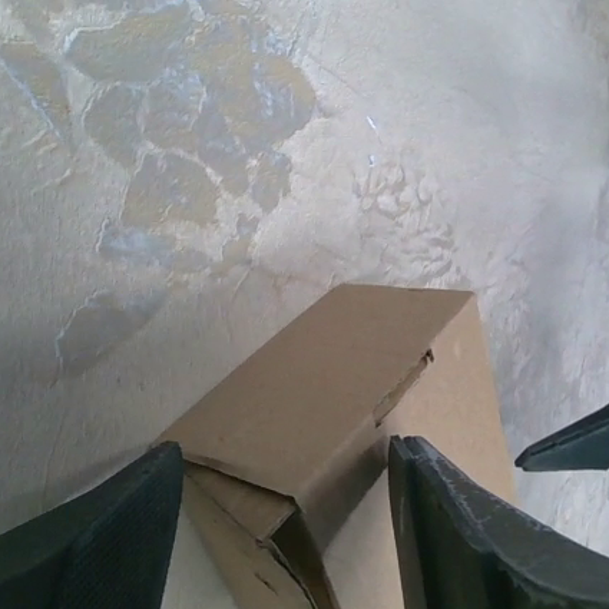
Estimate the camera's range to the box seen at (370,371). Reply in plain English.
From where the picture was taken, the box seen at (370,371) is about 16.2 centimetres away.
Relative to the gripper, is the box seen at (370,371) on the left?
No
